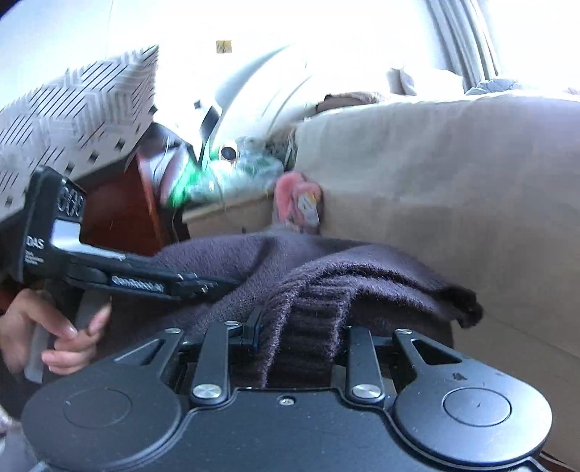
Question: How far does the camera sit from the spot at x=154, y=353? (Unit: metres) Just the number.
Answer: 0.08

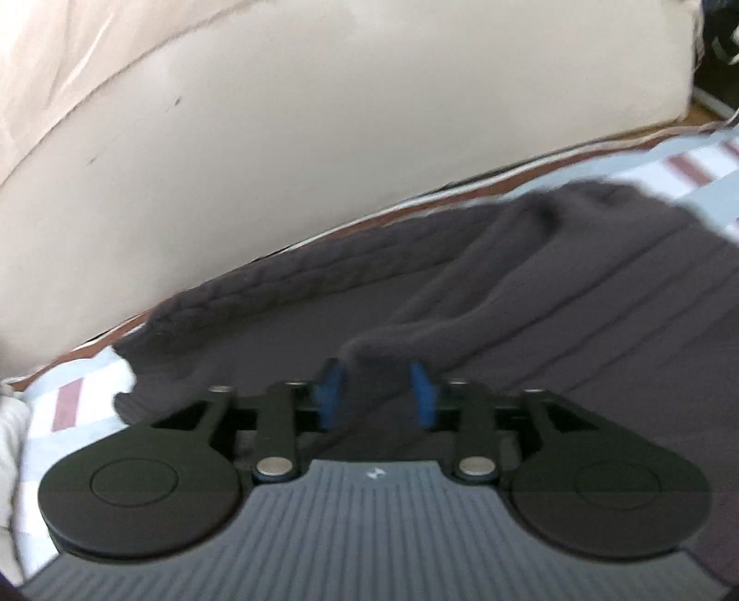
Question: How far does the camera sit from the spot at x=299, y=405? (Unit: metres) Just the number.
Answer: 0.09

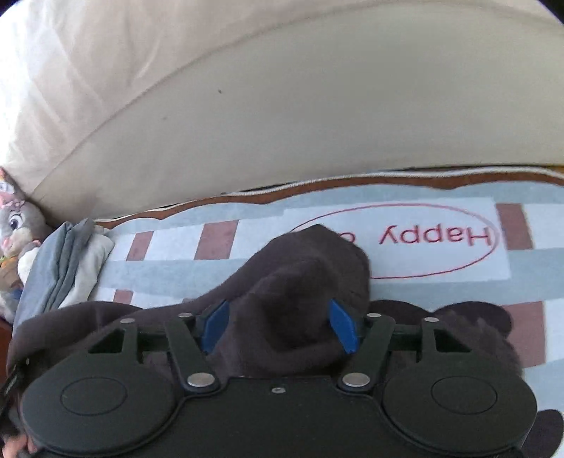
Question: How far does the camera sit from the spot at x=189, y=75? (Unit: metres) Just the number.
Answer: 0.23

